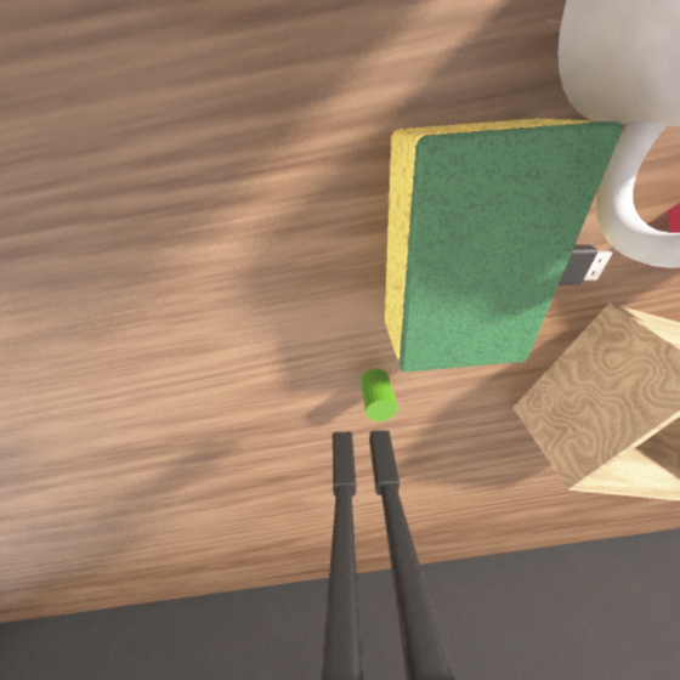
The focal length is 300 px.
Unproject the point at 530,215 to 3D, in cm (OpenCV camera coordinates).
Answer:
(6.0, -3.9, 9.6)

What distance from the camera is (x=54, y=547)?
0.304m

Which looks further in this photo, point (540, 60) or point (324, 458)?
point (324, 458)

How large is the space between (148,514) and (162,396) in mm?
165

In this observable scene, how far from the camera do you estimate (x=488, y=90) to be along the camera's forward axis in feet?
0.358

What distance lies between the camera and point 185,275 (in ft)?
0.469

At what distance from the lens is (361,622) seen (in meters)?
0.387

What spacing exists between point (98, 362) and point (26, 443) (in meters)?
0.105

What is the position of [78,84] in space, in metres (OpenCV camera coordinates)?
(-0.087, -0.085, 0.101)

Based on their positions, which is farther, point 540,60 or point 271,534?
point 271,534

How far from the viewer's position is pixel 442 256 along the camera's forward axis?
0.337ft

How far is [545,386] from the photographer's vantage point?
0.649 feet

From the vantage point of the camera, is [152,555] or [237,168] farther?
[152,555]

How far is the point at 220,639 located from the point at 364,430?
0.406 meters

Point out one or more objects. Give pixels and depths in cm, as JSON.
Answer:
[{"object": "sponge", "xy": [485, 233], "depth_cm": 9.9}, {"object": "bin", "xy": [612, 407], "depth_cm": 15.8}, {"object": "cap", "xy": [378, 395], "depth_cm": 17.0}, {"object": "plug", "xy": [584, 265], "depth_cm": 14.5}]

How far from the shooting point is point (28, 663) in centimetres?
41.0

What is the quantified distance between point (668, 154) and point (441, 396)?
15.6cm

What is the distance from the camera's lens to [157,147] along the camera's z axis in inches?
4.43
